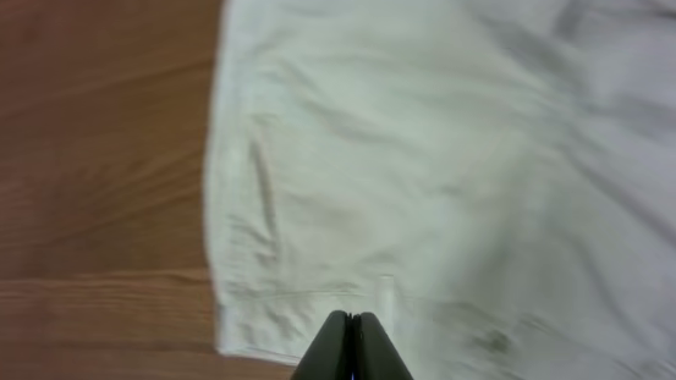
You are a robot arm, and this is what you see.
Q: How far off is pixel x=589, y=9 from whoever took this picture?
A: about 292 mm
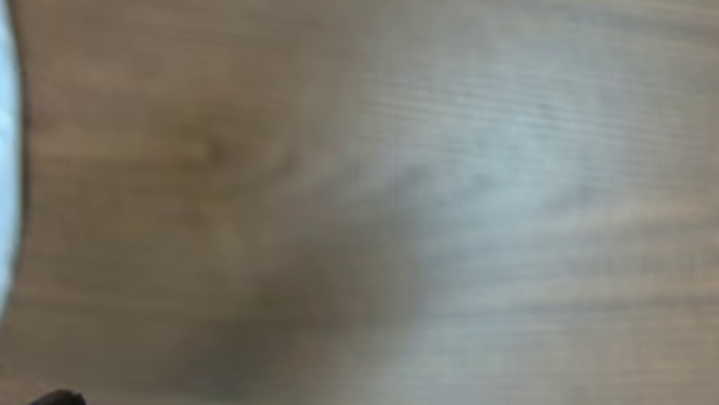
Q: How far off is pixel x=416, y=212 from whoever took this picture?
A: about 337 mm
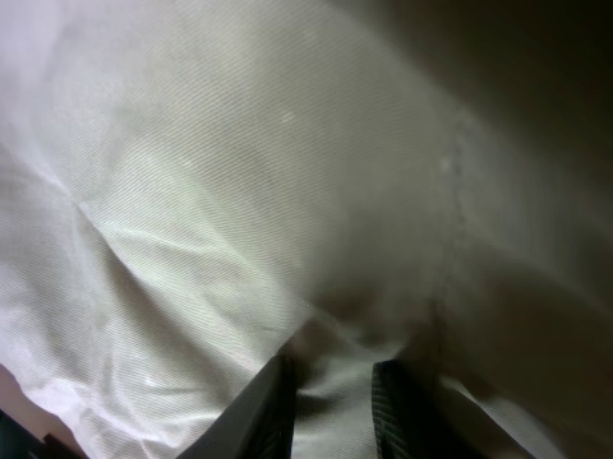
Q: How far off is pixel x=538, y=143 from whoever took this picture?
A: about 60 mm
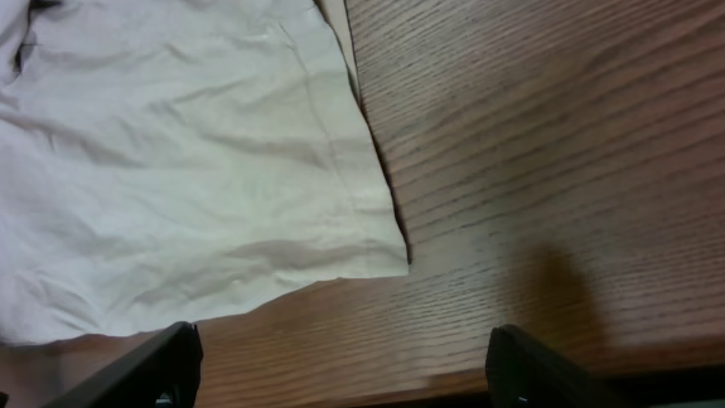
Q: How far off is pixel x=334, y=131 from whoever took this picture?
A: about 259 mm
